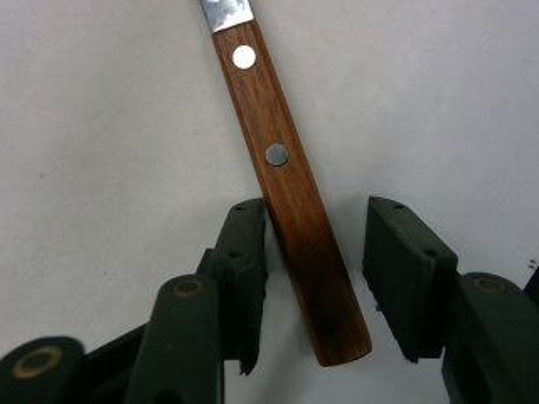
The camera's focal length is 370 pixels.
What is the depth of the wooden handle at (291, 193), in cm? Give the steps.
True span ≈ 9.7 cm
Endpoints: (236, 26), (348, 361)
Span in pixels = √((348 - 236)² + (361 - 26)²) = 353 px
Depth = focal length × true span / span in pixels = 370 × 9.7 / 353 = 10.2 cm
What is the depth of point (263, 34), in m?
0.107
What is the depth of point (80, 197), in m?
0.110
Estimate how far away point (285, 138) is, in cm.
9.8
